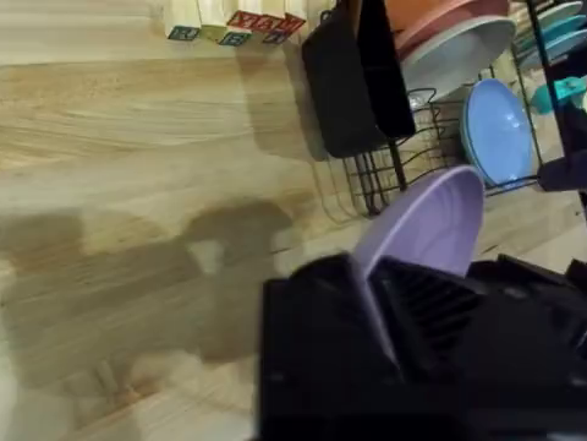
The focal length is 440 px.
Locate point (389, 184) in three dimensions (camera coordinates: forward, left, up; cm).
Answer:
(62.8, -13.1, 5.0)

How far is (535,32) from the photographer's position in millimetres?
744

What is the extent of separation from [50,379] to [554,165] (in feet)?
2.00

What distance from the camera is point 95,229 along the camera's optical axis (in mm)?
397

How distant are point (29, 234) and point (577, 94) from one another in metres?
0.83

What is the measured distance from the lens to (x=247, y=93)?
51.6 cm

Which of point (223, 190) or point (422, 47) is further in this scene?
point (422, 47)

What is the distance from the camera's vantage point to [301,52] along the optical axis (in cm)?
57.4

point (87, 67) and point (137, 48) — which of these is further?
point (137, 48)

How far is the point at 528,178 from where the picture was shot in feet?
2.37

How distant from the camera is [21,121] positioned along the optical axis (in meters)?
0.37

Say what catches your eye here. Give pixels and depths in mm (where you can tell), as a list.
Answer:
- rack [373,184]: 611 mm
- plate [428,233]

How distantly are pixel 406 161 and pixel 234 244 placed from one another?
1.016 feet

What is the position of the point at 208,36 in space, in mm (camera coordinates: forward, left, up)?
(487, 94, 203)

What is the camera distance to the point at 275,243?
509 millimetres

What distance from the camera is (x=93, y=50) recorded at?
420mm

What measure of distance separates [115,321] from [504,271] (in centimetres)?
33.5

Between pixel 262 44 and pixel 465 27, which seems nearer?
pixel 465 27
